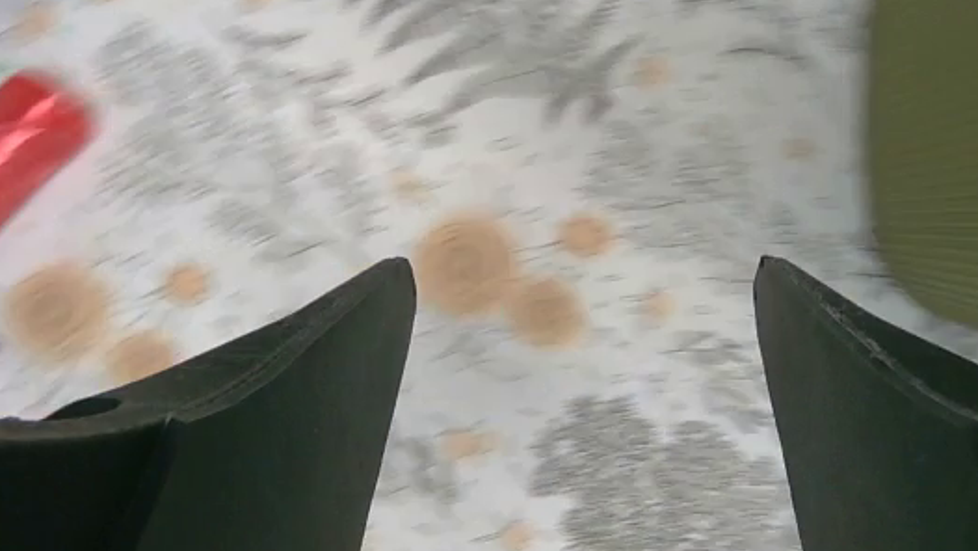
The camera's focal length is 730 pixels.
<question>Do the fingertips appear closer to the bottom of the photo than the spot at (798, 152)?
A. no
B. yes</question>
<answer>B</answer>
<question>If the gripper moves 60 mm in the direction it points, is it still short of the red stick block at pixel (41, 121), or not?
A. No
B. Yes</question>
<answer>B</answer>
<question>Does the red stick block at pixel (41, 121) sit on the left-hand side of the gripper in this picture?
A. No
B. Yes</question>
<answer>B</answer>
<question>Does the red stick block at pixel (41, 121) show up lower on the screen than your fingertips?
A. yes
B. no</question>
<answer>B</answer>
